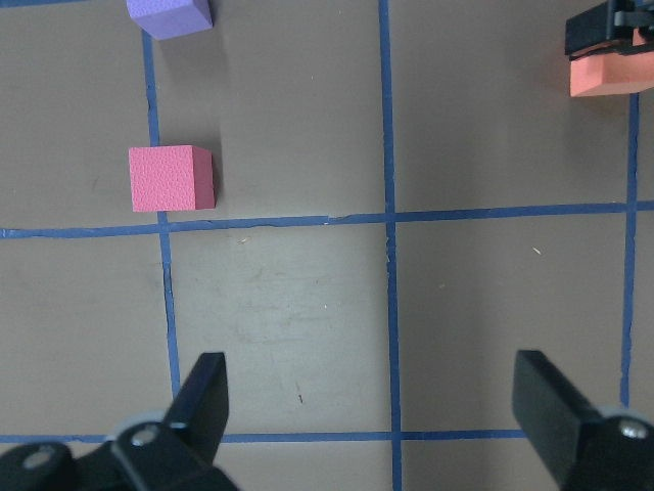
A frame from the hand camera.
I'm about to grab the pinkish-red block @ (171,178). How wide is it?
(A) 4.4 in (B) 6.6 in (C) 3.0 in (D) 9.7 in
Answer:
(C) 3.0 in
